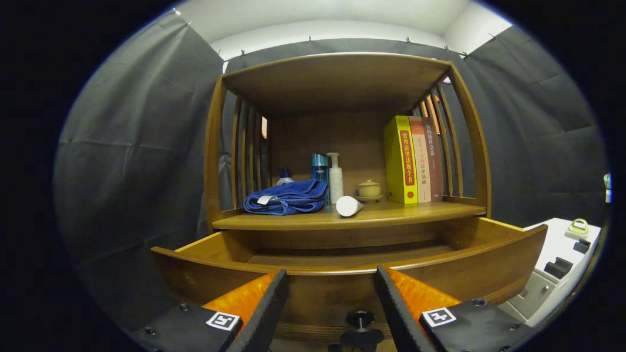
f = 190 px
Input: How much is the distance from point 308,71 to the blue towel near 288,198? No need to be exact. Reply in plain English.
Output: Looks like 37 centimeters.
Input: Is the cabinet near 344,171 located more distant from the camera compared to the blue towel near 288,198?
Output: Yes
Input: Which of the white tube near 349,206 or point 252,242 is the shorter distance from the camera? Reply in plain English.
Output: The white tube near 349,206, I think.
